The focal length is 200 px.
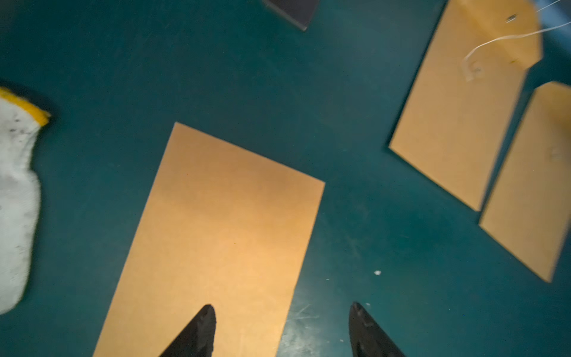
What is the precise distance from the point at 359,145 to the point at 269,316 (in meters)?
0.22

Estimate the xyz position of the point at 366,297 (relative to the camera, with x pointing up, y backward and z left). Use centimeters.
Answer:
(-12.0, -24.8, -10.6)

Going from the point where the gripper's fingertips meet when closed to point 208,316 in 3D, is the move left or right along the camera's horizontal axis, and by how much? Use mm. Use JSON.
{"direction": "left", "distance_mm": 31}

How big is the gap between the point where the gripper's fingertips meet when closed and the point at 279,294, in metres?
0.14

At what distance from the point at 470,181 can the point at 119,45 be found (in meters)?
0.45

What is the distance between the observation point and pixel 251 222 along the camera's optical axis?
219 millimetres

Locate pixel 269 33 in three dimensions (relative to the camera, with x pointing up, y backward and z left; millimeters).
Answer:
(171, -227, 14)

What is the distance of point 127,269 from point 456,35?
490 millimetres

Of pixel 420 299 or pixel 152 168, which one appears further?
pixel 420 299

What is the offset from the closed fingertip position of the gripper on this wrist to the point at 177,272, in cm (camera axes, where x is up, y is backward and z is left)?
(-2.4, -10.7, 10.5)

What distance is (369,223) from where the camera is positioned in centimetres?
25.0

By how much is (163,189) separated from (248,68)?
15.2cm

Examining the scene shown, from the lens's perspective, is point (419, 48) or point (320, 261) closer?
point (320, 261)

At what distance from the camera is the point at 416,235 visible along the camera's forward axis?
0.27m

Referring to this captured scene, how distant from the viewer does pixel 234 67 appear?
0.22 m

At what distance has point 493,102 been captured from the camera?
296mm

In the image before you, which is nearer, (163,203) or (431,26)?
(163,203)

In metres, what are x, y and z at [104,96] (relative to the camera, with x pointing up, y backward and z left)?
(0.088, -0.192, 0.170)

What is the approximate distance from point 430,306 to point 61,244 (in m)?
0.42

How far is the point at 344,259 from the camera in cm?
24.2

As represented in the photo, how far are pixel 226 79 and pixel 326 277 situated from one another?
9.37 inches

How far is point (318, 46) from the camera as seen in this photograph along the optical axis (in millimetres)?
240

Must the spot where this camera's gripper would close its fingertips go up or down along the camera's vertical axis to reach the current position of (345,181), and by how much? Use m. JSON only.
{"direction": "up", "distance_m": 0.065}

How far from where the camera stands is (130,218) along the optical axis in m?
0.20

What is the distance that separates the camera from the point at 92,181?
0.619 feet
